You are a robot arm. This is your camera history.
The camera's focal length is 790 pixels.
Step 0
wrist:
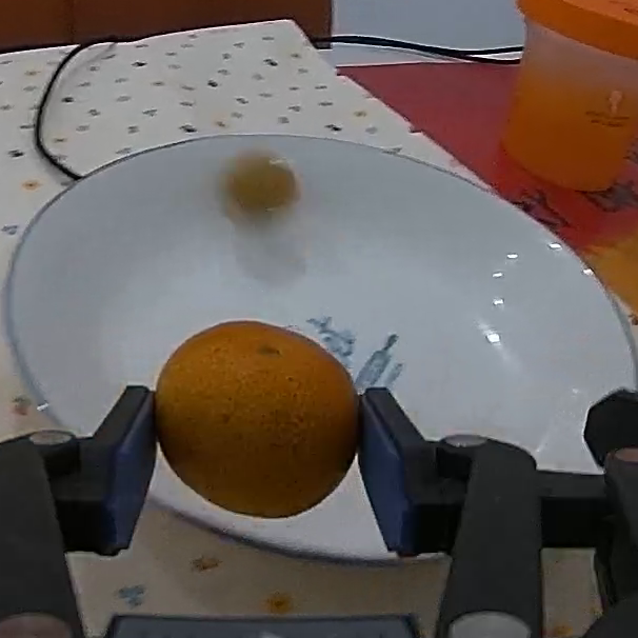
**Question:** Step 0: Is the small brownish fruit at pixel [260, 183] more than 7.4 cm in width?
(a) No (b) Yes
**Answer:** a

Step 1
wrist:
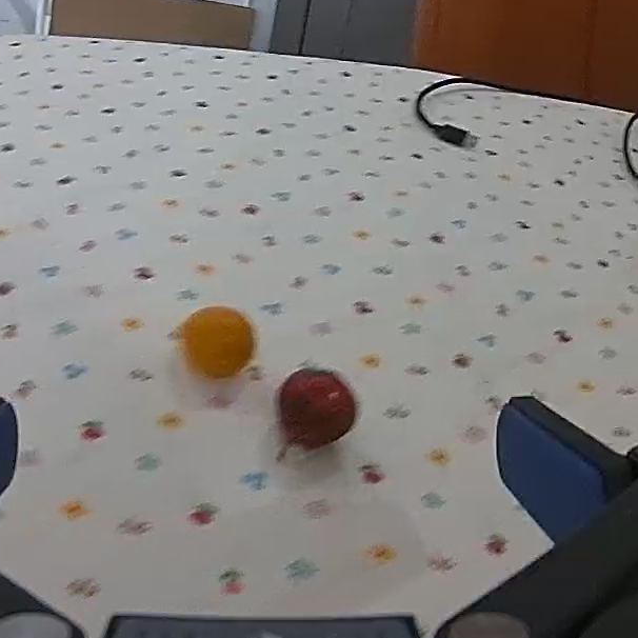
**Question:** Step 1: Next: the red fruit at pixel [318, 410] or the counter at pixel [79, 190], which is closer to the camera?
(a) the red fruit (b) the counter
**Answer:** a

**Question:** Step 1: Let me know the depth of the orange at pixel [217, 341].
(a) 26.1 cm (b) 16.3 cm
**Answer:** a

